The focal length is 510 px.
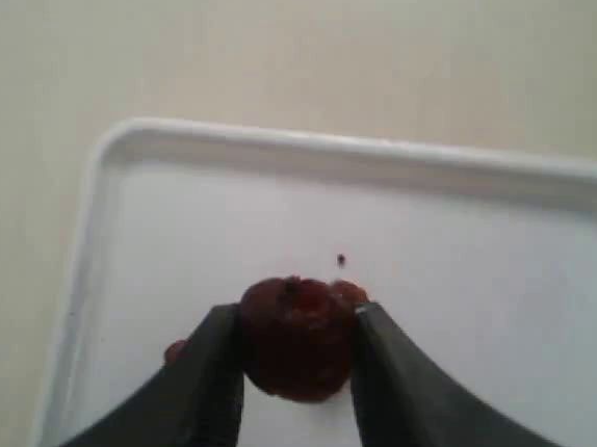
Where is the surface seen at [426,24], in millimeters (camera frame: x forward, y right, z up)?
(258, 65, 101)

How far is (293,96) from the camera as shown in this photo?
262mm

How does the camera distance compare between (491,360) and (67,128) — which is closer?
(491,360)

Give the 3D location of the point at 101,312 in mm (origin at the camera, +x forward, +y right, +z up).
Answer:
(255, -97, -44)

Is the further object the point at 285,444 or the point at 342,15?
the point at 342,15

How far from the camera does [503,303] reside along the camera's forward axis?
23.3cm

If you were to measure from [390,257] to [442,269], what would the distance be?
0.024m

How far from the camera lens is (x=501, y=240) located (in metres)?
0.238

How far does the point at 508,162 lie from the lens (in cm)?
24.3

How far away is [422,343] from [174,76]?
184 millimetres

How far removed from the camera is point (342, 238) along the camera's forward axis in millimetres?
246

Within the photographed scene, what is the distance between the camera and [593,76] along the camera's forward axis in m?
0.246

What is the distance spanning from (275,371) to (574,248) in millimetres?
181

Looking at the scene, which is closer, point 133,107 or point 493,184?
point 493,184

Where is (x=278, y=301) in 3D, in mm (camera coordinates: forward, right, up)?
(109, -4, -17)

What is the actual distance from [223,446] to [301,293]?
3.3cm

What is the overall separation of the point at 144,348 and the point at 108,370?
0.020m

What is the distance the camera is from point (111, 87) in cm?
27.5

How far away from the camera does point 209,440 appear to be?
8.0 centimetres

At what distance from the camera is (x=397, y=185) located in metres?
0.247

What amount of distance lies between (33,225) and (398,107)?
199 millimetres
